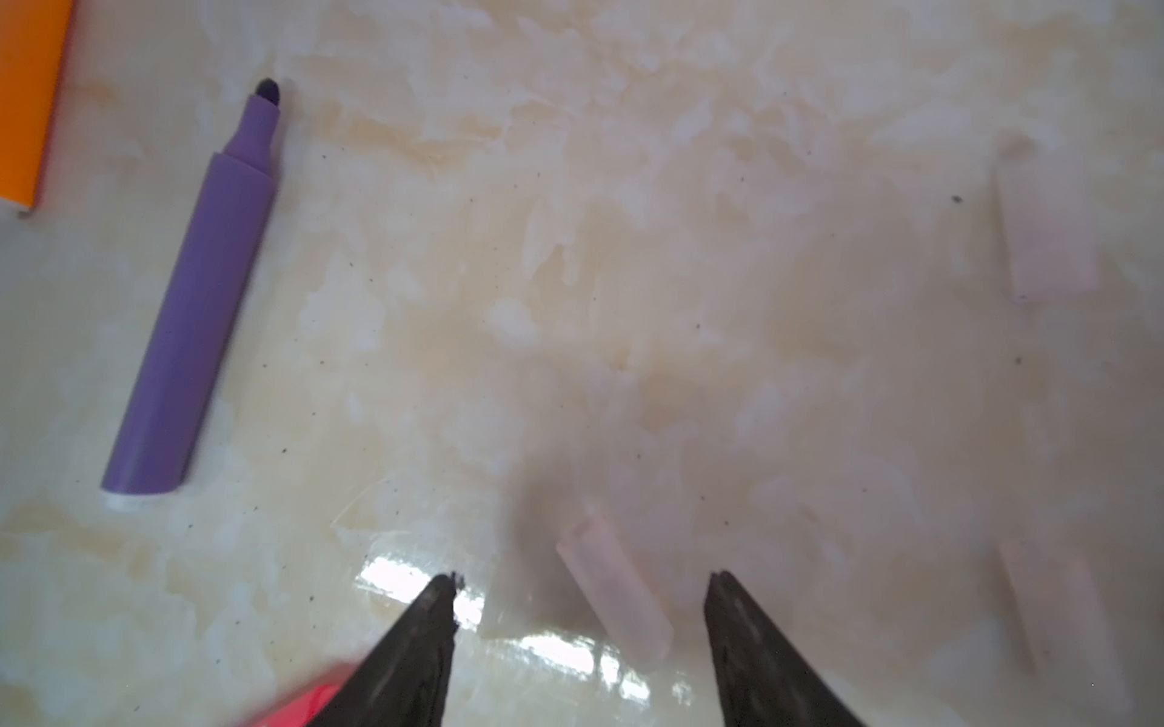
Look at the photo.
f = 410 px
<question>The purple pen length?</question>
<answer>12 cm</answer>
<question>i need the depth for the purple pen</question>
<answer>12 cm</answer>
